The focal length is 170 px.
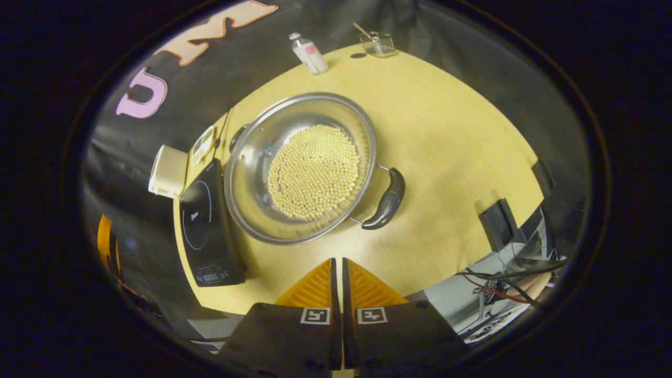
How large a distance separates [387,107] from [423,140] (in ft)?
0.36

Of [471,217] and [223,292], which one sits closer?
[471,217]

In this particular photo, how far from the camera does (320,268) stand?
121 millimetres

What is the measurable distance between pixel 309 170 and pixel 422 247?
23.8 cm

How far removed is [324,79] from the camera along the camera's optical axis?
364 millimetres

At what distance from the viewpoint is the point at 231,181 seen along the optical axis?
0.849ft

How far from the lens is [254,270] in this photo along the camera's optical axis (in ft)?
0.96

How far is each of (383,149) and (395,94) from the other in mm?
163

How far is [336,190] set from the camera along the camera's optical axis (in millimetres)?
273

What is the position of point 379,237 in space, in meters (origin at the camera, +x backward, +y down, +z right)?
(-0.235, 0.074, 0.063)

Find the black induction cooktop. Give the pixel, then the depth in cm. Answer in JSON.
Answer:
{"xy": [204, 220], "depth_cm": 31.0}

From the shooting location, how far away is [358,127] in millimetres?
242

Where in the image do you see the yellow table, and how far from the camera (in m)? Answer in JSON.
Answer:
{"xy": [452, 131], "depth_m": 0.231}

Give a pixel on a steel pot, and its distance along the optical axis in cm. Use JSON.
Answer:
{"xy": [251, 173], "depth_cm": 30.0}

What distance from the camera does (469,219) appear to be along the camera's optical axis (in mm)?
195

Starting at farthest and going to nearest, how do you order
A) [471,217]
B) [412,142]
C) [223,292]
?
[223,292] > [412,142] > [471,217]

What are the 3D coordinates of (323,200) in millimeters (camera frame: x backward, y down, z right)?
(-277, 13, -22)

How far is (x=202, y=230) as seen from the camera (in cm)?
30.6

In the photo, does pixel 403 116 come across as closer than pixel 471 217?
No

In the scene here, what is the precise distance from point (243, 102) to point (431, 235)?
720 millimetres
